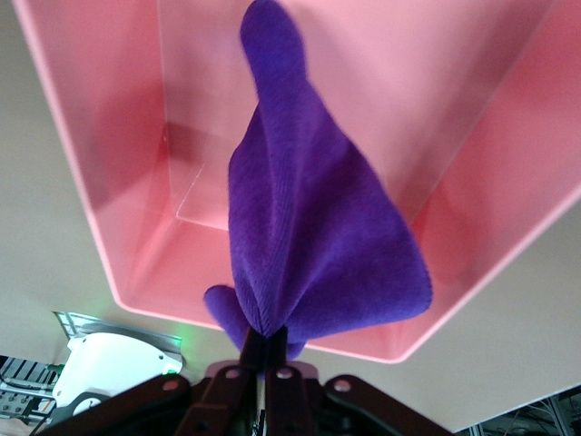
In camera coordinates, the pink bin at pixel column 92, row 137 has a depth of 186 mm.
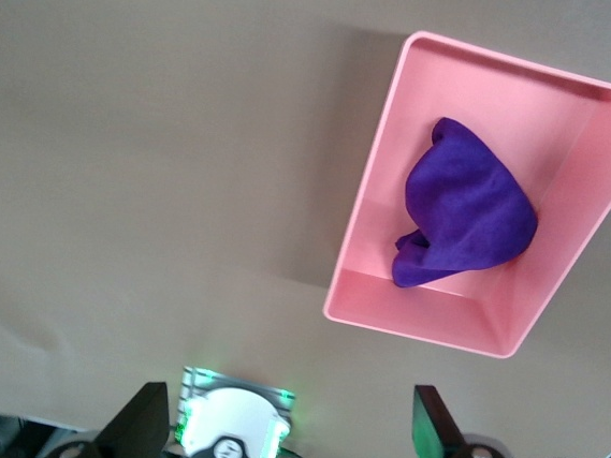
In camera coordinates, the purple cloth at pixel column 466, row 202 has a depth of 468 mm.
